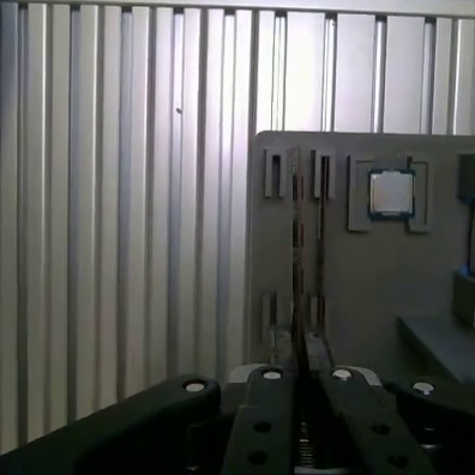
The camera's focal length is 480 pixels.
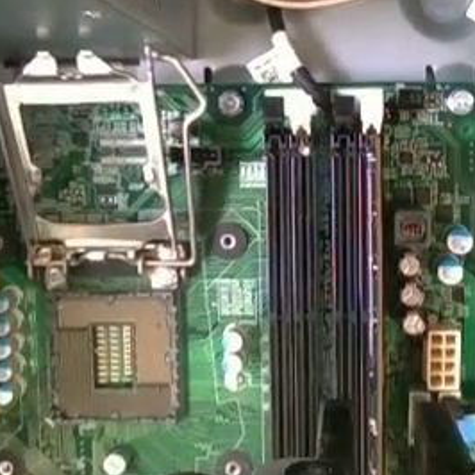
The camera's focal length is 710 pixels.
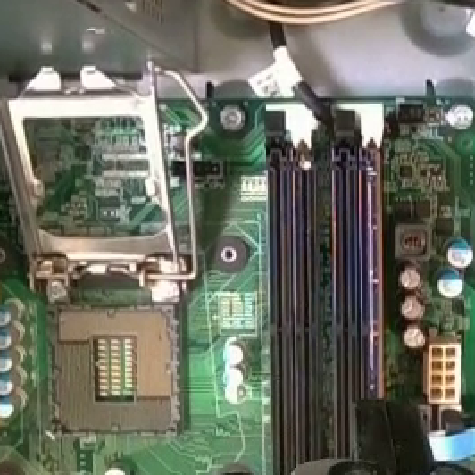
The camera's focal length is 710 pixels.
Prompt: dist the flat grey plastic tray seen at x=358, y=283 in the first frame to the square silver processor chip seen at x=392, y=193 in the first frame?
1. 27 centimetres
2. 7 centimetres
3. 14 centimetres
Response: 2

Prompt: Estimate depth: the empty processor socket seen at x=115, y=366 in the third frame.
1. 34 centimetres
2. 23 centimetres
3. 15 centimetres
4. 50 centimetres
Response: 2

